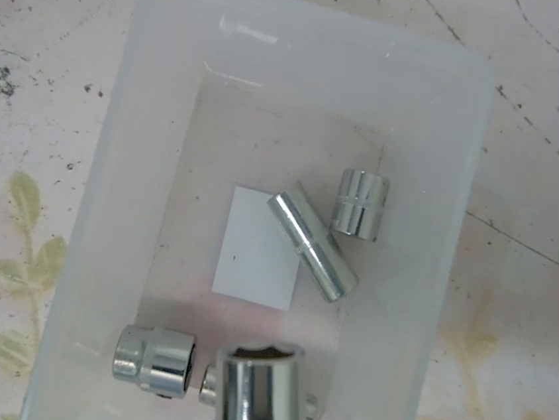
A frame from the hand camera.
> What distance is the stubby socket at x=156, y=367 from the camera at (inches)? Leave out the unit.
6.8
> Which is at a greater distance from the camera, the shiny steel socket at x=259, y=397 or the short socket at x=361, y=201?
short socket
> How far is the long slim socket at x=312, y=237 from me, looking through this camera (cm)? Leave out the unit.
18.3
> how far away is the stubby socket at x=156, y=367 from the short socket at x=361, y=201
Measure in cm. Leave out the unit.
10.3
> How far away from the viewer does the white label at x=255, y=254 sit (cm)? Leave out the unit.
19.9
